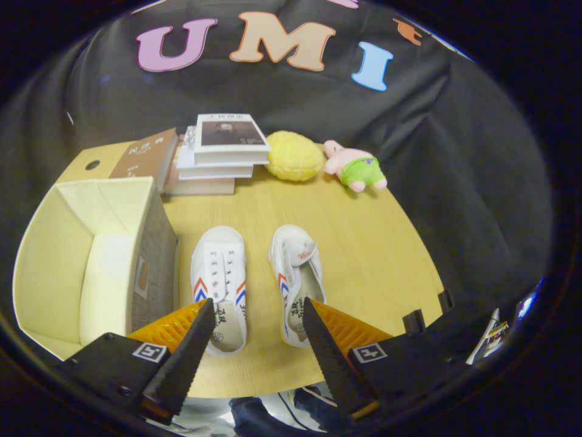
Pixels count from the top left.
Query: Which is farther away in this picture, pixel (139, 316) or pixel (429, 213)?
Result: pixel (429, 213)
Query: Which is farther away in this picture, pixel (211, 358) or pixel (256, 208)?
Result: pixel (256, 208)
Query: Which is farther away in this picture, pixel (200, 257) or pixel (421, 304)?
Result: pixel (421, 304)
